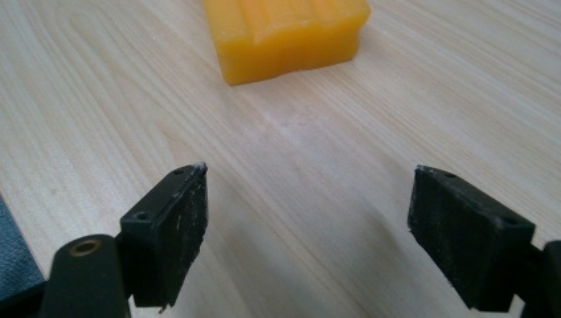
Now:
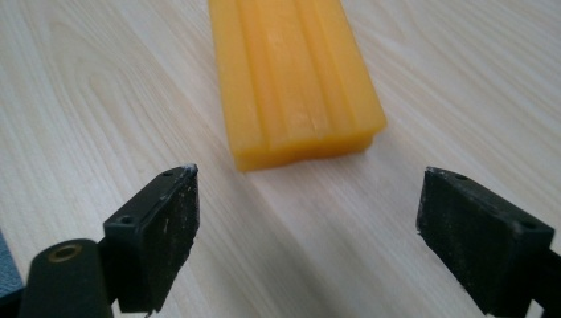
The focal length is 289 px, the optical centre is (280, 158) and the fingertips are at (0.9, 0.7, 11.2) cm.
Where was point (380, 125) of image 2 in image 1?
[364, 13]
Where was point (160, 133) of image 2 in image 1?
[145, 60]
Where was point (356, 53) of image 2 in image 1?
out of view
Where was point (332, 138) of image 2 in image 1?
[317, 26]
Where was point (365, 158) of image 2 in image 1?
[357, 68]
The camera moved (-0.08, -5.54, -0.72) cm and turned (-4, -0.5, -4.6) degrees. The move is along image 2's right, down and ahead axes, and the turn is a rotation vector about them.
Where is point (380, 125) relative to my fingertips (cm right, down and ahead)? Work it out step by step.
Same point in image 1: (364, 13)
Lens distortion: small
With the camera's turn undone = (364, 13) rotated by (4, 0.5, 4.6) degrees = (383, -6)
Shift in y = -6 - 125 = -131 px
Pixels from centre = -6 - 158 = -164 px
Depth = (focal length * move down - pixels from centre * move ahead) / shift = (289 * (-5.54) - (-164) * (-0.72)) / (-131) = (-1601.06 - 118.08) / (-131) = -1719.14 / (-131) = 13.1 cm
Right of the camera = (x - centre x) * depth / focal length = (380 - 280) * 13.1 / 289 = 4.5 cm
Down from the camera = (y - centre y) * depth / focal length = (125 - 158) * 13.1 / 289 = -1.5 cm
Offset = (right, down, depth) - fingertips = (4.5, -1.5, 13.1) - (0.9, 0.7, 11.2) = (3.6, -2.2, 1.9) cm
If I closed now, would that point be between the fingertips? no
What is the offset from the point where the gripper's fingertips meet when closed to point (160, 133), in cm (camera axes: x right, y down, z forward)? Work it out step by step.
Same point in image 1: (145, 60)
Lens distortion: small
With the camera's turn undone = (145, 60) rotated by (4, 0.5, 4.6) degrees = (154, 27)
Shift in y = 27 - 133 = -106 px
Pixels from centre = 27 - 158 = -131 px
Depth = (focal length * move down - pixels from centre * move ahead) / shift = (289 * (-5.54) - (-131) * (-0.72)) / (-106) = (-1601.06 - 94.32) / (-106) = -1695.38 / (-106) = 16.0 cm
Right of the camera = (x - centre x) * depth / focal length = (160 - 280) * 16.0 / 289 = -6.6 cm
Down from the camera = (y - centre y) * depth / focal length = (133 - 158) * 16.0 / 289 = -1.4 cm
Offset = (right, down, depth) - fingertips = (-6.6, -1.4, 16.0) - (0.9, 0.7, 11.2) = (-7.5, -2.1, 4.8) cm
If I closed now, would that point be between the fingertips? no
